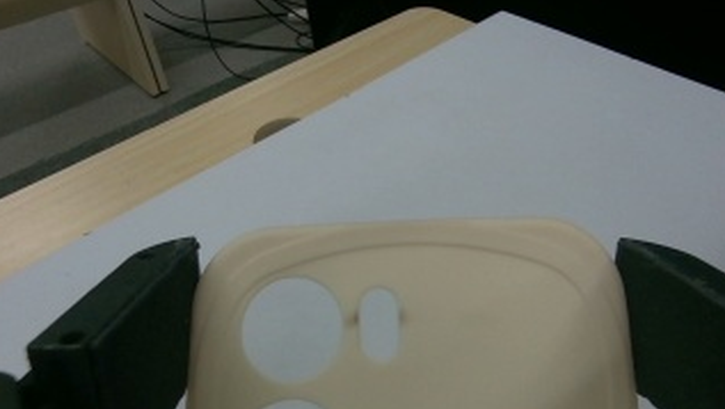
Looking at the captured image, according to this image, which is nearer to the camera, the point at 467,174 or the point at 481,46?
the point at 467,174

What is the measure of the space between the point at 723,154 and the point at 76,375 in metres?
0.37

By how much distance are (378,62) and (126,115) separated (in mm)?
1302

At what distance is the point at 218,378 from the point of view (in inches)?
3.30

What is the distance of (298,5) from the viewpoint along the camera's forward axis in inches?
76.76

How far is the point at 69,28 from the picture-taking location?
1.94 metres

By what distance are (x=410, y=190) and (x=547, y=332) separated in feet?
0.73

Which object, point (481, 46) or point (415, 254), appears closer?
point (415, 254)

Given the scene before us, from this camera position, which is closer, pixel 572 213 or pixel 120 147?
pixel 572 213

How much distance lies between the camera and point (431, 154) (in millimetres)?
326

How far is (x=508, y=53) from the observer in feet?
1.34

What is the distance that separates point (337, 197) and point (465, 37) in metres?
0.22

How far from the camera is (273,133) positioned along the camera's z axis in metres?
0.38

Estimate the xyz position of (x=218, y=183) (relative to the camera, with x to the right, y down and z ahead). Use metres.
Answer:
(-0.090, -0.013, 0.308)

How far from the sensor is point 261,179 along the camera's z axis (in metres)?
0.31

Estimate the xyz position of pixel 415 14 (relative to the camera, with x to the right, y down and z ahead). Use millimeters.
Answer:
(54, -193, 514)

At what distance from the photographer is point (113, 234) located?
10.95 inches

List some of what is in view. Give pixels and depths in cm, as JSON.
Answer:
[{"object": "cream phone case", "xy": [405, 366], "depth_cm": 8.2}]
